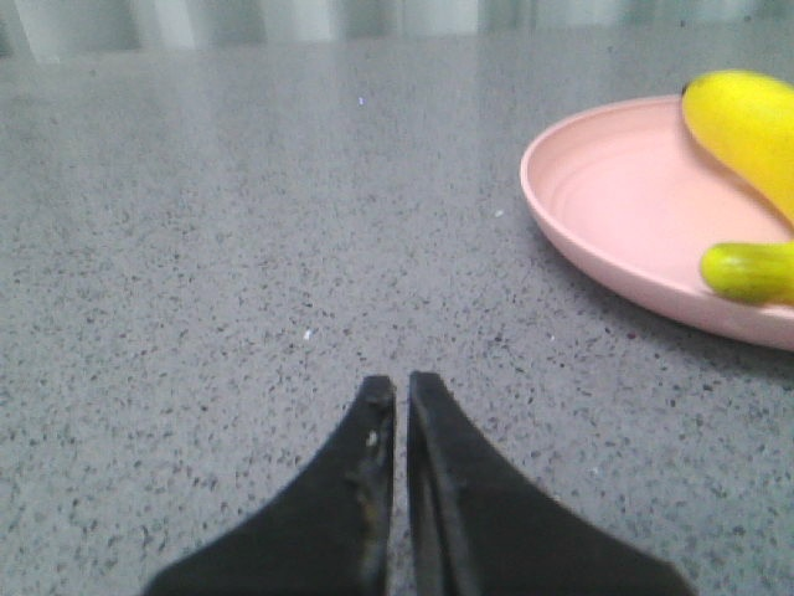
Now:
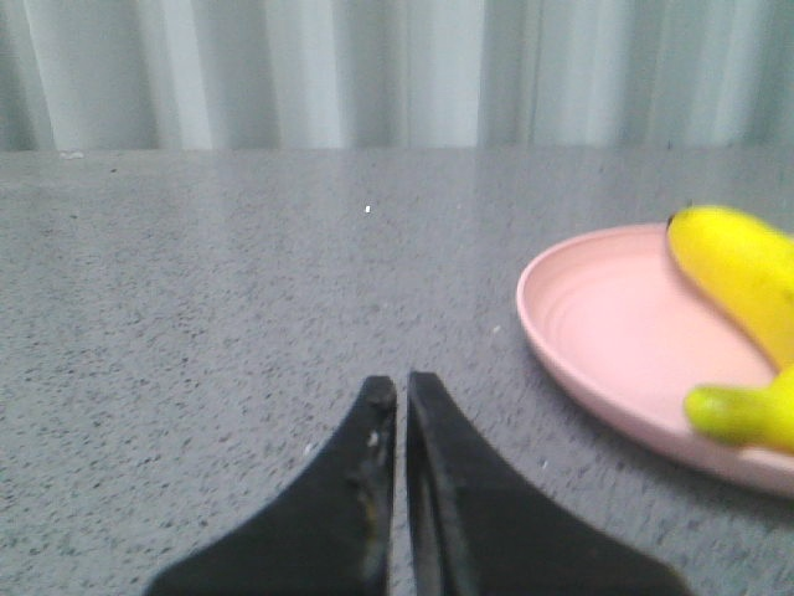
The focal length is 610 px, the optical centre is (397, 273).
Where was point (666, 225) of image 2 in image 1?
[680, 95]
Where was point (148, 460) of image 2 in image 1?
[144, 351]
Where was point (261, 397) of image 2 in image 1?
[257, 289]
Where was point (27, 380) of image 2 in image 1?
[16, 282]
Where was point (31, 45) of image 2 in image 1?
out of view
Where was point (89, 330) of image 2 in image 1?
[77, 231]
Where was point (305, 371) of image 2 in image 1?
[302, 262]
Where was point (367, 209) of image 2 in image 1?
[361, 100]
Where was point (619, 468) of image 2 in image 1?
[630, 337]
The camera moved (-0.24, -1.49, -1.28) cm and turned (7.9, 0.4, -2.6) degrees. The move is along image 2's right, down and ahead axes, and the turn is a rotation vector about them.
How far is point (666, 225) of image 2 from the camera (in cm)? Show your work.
Same point in image 1: (680, 95)
Lens distortion: small
With the camera's turn undone = (680, 95) rotated by (-7.9, -0.4, 2.6) degrees = (673, 196)
Parallax in y = 196 - 225 = -29 px
Pixels from centre = 196 - 273 = -77 px
Depth = (focal length · move down - pixels from centre · move ahead) / parallax = (610 · (-1.49) - (-77) · (-1.28)) / (-29) = (-908.9 - 98.56) / (-29) = -1007.46 / (-29) = 34.7 cm
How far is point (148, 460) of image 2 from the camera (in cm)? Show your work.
Same point in image 1: (144, 351)
Lens distortion: small
With the camera's turn undone = (144, 351) rotated by (-7.9, -0.4, 2.6) degrees = (127, 427)
Parallax in y = 427 - 460 = -33 px
Pixels from centre = 427 - 273 = 154 px
Depth = (focal length · move down - pixels from centre · move ahead) / parallax = (610 · (-1.49) - 154 · (-1.28)) / (-33) = (-908.9 - (-197.12)) / (-33) = -711.78 / (-33) = 21.6 cm
